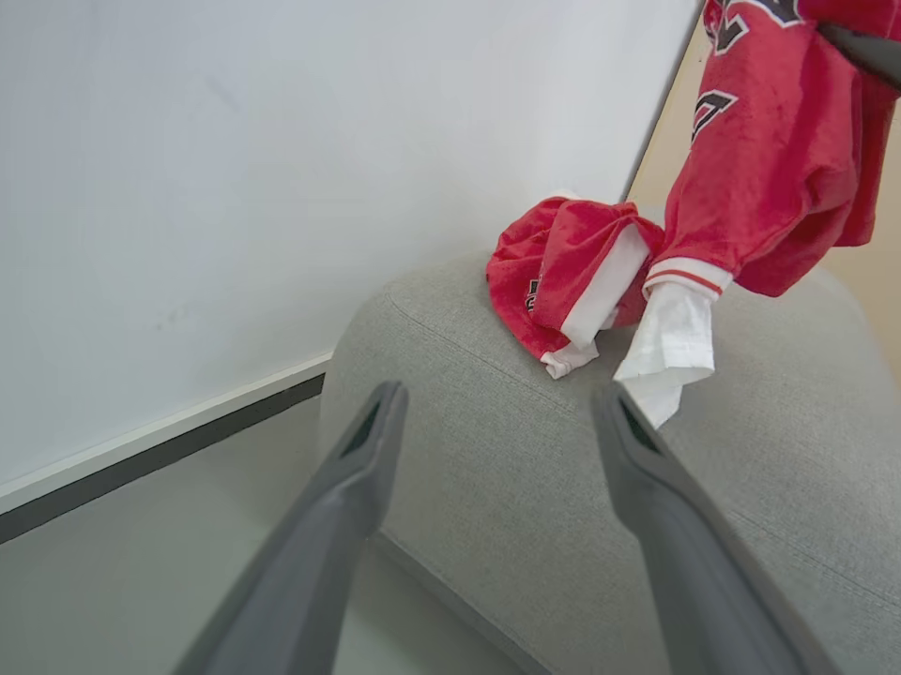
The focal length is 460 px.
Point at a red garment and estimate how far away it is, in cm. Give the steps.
Location: (569, 261)
Endpoints: (508, 326), (641, 217)
Span in pixels = √((641 − 508)² + (326 − 217)²) = 172 px
Actual span ≈ 12.9 cm
Distance = focal length × actual span / span in pixels = 460 × 12.9 / 172 = 34.5 cm
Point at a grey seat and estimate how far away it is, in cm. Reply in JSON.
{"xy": [786, 432], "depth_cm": 34.3}
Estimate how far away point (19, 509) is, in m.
0.424
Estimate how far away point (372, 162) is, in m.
0.606
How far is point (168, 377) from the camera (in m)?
0.509
